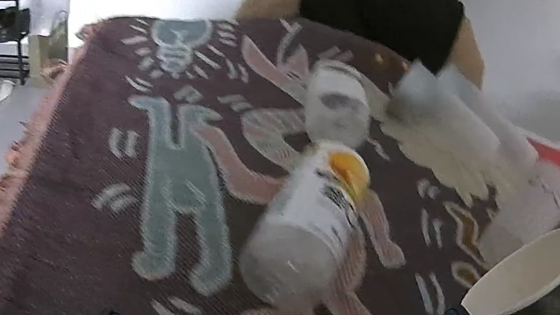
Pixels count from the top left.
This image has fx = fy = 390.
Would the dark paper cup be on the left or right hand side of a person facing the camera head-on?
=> left
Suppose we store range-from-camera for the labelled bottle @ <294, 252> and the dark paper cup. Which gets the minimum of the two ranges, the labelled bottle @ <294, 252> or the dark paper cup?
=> the dark paper cup
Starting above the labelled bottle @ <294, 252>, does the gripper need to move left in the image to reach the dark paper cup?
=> no
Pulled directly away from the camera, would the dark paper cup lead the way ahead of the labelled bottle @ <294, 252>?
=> no
